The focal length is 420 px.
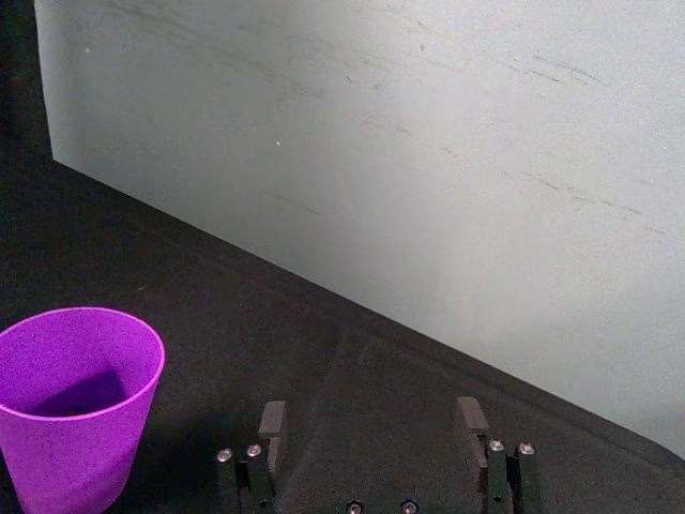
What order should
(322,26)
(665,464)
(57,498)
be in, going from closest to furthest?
(57,498) < (665,464) < (322,26)

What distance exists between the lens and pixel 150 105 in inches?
30.11

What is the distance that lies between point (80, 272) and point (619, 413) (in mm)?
795

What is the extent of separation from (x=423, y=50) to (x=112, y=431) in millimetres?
597

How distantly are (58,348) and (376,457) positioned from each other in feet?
0.65

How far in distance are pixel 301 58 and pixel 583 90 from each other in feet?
1.32

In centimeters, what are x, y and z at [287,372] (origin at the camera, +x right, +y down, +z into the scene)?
(-4.1, 8.6, 31.7)

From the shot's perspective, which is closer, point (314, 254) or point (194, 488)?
point (194, 488)

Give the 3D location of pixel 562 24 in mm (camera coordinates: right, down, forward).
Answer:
(281, -297, 531)

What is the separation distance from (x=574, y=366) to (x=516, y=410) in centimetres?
39.8

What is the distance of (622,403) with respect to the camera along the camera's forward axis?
680 mm

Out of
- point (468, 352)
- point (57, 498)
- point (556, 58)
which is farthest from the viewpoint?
point (468, 352)

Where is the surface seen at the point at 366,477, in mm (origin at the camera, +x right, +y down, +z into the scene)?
(16, 138, 264)

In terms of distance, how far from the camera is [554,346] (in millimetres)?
684

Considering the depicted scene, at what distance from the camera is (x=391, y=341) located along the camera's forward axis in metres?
0.38

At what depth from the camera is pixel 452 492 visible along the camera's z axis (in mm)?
271

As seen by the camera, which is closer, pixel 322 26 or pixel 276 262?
pixel 322 26

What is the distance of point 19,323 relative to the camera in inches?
6.75

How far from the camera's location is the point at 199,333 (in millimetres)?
327

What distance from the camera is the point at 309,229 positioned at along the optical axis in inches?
29.67

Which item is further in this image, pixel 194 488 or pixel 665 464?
pixel 665 464

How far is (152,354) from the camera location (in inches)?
7.48

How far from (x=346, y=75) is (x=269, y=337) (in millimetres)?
456
